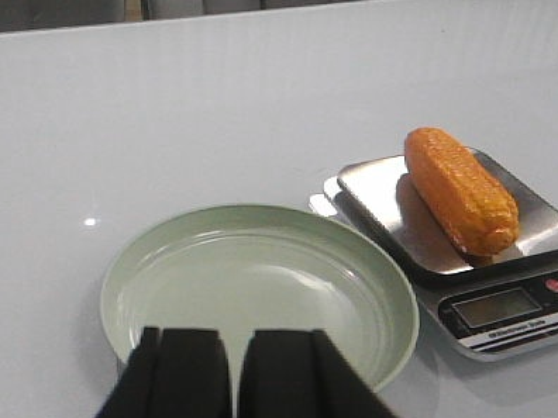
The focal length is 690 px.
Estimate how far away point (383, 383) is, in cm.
37.4
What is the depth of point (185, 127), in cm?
67.5
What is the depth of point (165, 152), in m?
0.633
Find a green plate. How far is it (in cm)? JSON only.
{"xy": [241, 268], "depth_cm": 48.7}
